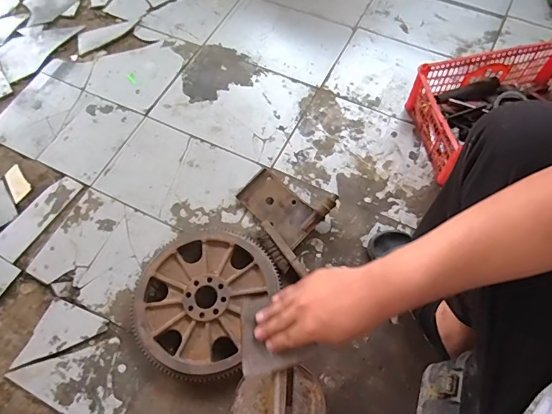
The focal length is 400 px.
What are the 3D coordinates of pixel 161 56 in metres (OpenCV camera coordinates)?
(-0.334, -0.438, 1.173)

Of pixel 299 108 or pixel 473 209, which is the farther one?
pixel 299 108

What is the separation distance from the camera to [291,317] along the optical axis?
0.49 meters

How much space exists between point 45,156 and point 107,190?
20.1cm

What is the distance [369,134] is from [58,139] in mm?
816

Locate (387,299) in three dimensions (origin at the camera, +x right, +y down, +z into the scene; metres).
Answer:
(0.122, 0.101, 0.441)

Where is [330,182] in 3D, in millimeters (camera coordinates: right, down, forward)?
(134, -60, 998)

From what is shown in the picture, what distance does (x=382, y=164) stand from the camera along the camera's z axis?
101.9 centimetres

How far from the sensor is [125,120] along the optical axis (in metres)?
1.08

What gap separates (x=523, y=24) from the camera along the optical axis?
1.15 m

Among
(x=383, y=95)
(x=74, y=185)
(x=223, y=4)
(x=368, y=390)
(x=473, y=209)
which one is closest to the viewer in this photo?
(x=473, y=209)

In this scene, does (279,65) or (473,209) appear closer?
(473,209)

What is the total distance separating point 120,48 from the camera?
118.7 cm

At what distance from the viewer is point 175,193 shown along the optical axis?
1.00 m

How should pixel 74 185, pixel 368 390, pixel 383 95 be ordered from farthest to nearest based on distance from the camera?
pixel 383 95 > pixel 74 185 > pixel 368 390

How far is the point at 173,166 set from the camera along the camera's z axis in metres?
1.03

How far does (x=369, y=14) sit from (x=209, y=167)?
677mm

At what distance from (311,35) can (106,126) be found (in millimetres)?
644

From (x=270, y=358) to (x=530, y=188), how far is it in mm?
357

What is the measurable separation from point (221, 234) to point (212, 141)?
29.0cm

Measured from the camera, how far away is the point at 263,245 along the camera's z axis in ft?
2.95

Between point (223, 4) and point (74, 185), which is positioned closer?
point (74, 185)

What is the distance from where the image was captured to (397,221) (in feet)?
3.11
